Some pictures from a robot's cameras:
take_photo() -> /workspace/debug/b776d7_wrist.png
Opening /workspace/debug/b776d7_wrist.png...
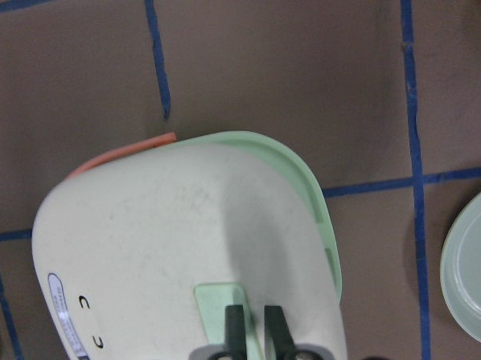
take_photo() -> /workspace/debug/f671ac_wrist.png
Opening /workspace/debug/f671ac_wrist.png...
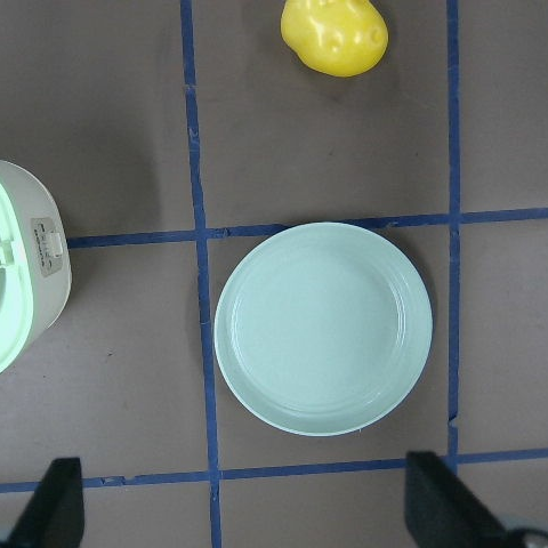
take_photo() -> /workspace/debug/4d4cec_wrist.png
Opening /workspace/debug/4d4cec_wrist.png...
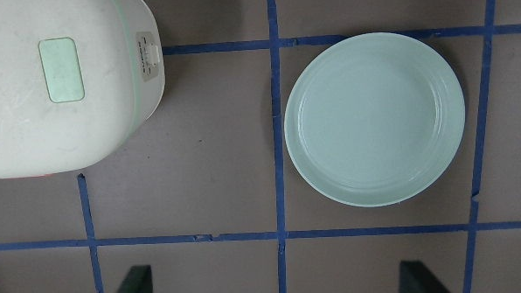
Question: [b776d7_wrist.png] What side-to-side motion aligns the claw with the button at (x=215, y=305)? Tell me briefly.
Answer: 1.7 centimetres left, more or less.

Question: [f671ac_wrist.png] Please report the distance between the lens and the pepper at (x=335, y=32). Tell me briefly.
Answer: The camera is 43.1 centimetres from the pepper at (x=335, y=32).

